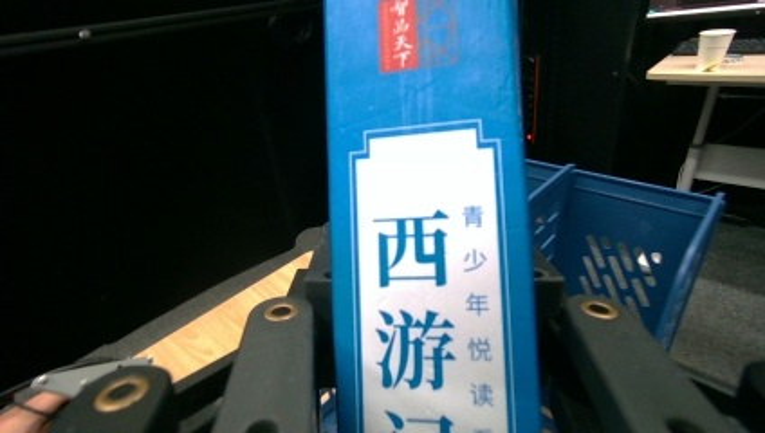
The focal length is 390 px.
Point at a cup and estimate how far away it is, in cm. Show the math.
Location: (717, 44)
Edge pixels: (716, 29), (716, 69)
Size in the image = 69 - 29 = 40 px
Real size: about 10.8 cm
Depth = focal length * real size / size in the image = 390 * 10.8 / 40 = 105.3 cm
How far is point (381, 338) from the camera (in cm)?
6.9
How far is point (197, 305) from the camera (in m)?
1.447
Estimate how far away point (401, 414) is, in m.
0.068
